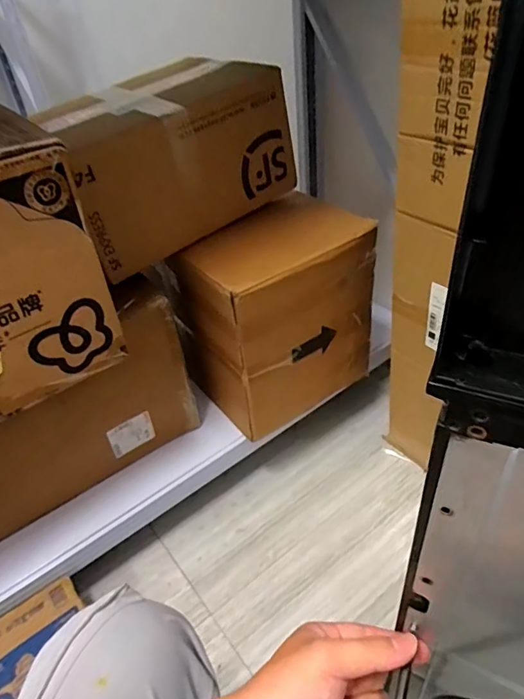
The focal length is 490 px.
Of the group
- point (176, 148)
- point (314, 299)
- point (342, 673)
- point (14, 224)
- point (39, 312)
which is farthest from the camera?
point (314, 299)

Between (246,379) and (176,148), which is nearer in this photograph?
(176,148)

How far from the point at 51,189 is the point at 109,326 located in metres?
0.19

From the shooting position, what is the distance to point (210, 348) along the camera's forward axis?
0.95 m

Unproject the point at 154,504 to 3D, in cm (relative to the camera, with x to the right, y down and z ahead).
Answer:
(-19.9, 28.7, 90.6)

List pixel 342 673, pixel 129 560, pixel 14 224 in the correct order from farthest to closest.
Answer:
pixel 129 560, pixel 14 224, pixel 342 673

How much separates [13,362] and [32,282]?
0.337ft

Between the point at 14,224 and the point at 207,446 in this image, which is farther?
the point at 207,446

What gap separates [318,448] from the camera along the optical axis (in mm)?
1111

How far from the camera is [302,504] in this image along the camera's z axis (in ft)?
3.31

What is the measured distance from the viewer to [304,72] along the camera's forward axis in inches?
44.63

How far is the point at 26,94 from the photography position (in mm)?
2132

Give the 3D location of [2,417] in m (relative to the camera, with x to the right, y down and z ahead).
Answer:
(-0.330, 0.086, 0.623)

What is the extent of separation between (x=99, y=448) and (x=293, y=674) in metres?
0.65

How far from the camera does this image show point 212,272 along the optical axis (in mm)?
780

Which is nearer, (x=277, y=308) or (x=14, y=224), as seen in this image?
(x=14, y=224)

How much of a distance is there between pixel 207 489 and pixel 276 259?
530mm

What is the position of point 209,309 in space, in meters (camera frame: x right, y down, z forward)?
(-0.089, -0.068, 0.836)

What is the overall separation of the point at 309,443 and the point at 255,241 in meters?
0.51

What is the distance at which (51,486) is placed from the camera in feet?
2.83

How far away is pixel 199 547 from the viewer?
0.95 m

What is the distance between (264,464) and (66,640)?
2.354 ft

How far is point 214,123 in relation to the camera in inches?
29.88
